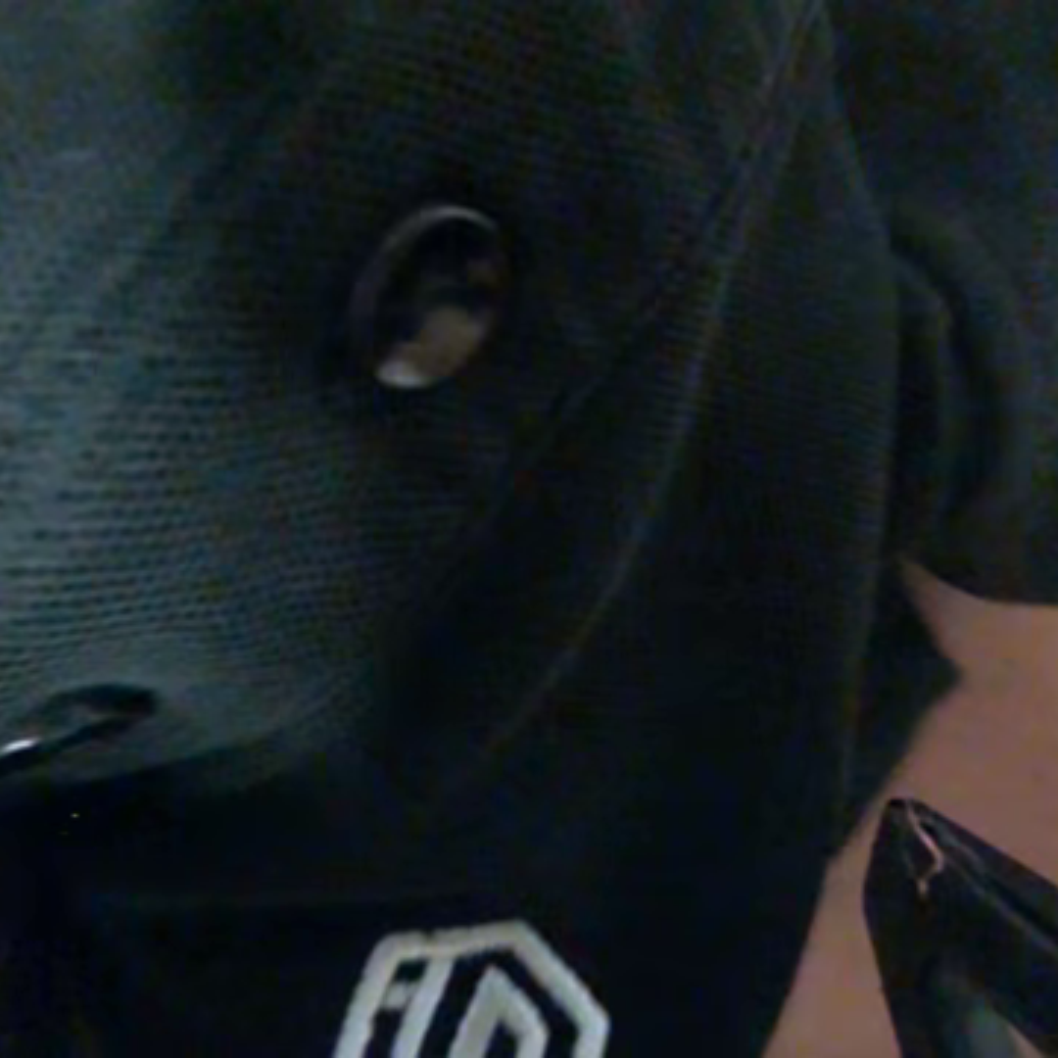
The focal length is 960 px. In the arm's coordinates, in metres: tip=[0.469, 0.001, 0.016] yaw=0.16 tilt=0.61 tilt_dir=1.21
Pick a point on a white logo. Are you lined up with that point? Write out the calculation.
White logo: at (462, 985)
Where the gripper would land if lowered vertically: (456, 874)
Offset right in the image ≈ -0.001 m
Offset up in the image ≈ -0.010 m
Image right, in the arm's axes = (cos(yaw), sin(yaw)) = (cos(0.16), sin(0.16)) = (0.987, 0.159)
Image up, in the arm's axes = (-sin(yaw), cos(yaw)) = (-0.159, 0.987)
Move = offset right × image right + offset up × image up = -0.001 × (0.987, 0.159) + (-0.010) × (-0.159, 0.987) = (0.001, -0.010) m
New position = tip + move = (0.469, 0.001) + (0.001, -0.010) = (0.470, -0.009) m
Length of the move = √(0.001² + (-0.010)²) = 0.010 m
Lined up (within 0.02 m)? 0.010 < 0.02, so yes
